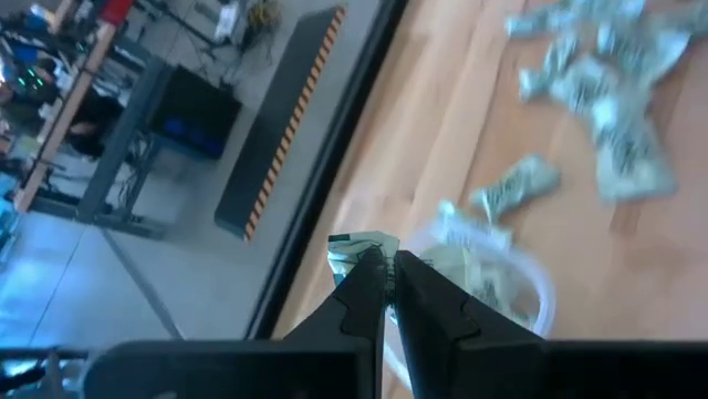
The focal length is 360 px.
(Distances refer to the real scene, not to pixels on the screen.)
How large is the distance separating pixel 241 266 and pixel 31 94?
6.334 ft

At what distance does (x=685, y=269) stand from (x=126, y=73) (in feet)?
11.550

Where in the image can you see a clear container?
[529,290]

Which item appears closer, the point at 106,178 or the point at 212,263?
the point at 212,263

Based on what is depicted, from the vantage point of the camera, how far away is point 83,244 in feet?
12.352

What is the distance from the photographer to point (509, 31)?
0.889ft

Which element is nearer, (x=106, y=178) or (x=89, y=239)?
(x=106, y=178)

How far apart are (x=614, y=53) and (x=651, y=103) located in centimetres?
3.7

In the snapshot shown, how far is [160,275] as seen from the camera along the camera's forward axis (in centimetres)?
251.8

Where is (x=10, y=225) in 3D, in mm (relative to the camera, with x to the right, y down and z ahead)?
(-4785, 314, 4899)

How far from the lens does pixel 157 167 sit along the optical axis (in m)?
3.232

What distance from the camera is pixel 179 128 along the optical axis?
2.276 metres

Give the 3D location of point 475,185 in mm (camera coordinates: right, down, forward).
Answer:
(84, -12, 256)

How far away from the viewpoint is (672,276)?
0.566 feet

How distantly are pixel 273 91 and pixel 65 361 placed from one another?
9.053 ft

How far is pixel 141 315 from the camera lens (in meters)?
2.512

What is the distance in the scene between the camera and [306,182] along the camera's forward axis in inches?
13.97

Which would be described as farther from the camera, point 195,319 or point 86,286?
point 86,286
